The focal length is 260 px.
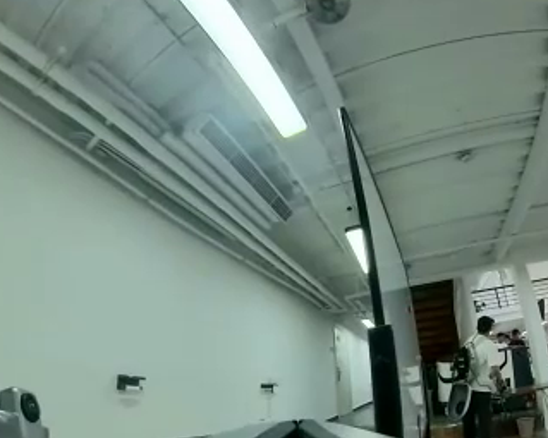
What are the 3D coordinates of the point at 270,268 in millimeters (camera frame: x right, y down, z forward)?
(-48, 604, 3169)

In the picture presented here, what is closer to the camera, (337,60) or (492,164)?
(337,60)

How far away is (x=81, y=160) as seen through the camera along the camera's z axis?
1729 mm

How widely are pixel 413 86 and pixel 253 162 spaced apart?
4.028 ft

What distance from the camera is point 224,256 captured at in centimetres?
267.8

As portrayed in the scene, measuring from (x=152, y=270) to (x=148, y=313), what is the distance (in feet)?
1.10

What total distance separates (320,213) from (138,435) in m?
2.33

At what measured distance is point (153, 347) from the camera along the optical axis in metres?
1.61

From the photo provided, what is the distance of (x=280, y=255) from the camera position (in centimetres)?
276.2

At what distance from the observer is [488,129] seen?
1700mm

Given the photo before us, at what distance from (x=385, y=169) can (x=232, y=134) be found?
4.148 feet

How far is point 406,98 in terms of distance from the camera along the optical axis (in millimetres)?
1642

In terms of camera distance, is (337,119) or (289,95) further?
(337,119)

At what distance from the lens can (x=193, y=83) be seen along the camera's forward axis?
1.64 m

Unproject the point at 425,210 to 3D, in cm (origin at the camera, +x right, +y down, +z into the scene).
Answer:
(160.5, -16.4, 257.7)

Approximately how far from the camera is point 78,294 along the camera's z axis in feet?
4.45

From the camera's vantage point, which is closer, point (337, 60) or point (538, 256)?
point (337, 60)

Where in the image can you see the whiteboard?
[368,268]
